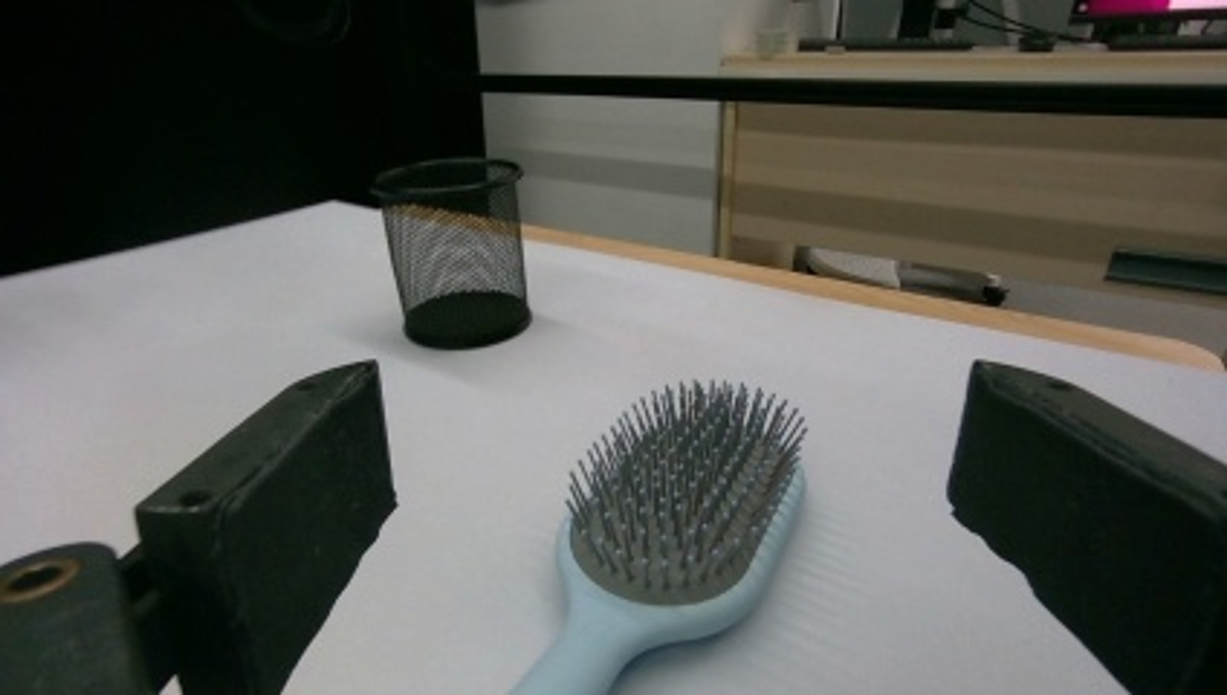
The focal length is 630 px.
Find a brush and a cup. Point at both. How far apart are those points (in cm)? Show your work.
Brush: at (669, 571), depth ~ 19.3 cm
Cup: at (444, 195), depth ~ 34.0 cm
Difference in the image plane ~ 18.6 cm
Depth difference = 34.0 - 19.3 = 14.7 cm
Total distance = sqrt(difference in the image plane**2 + depth difference**2) = sqrt(18.6**2 + 14.7**2) = 23.7 cm
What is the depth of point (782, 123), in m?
1.429
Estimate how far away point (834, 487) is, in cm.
25.9
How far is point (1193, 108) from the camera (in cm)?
82.5
